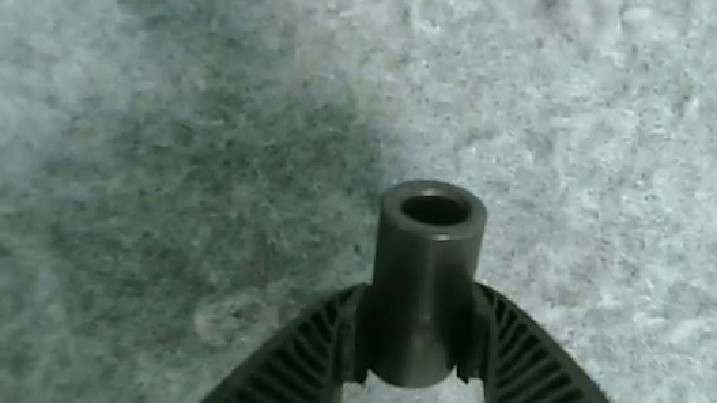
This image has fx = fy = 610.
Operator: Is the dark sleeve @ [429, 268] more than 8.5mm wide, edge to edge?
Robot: yep
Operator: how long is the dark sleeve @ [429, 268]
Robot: 40mm
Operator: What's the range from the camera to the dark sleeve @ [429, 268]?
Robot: 108mm
